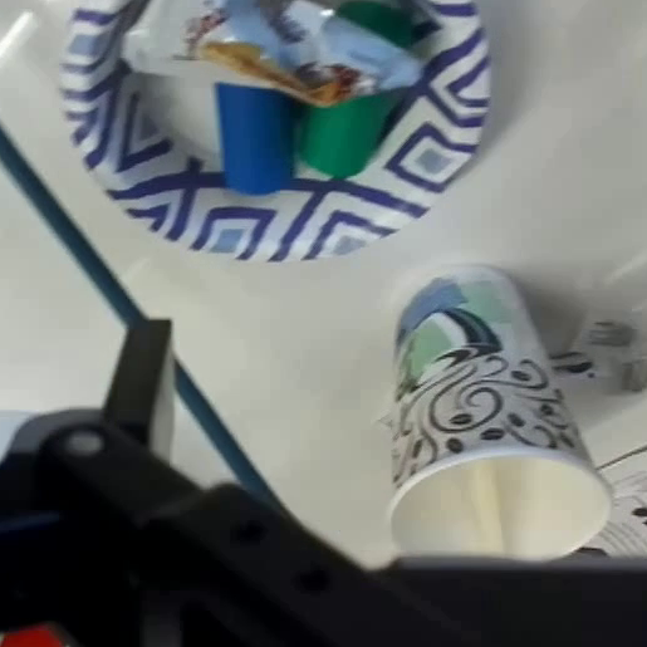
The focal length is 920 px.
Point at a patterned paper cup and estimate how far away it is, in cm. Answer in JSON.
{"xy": [479, 398], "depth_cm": 35.8}
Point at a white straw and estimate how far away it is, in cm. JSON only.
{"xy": [484, 511], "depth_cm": 39.9}
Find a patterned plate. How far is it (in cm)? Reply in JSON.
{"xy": [460, 76], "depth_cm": 31.8}
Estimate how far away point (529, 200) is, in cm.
40.0
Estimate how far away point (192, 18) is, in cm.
28.6
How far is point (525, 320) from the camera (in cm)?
40.6
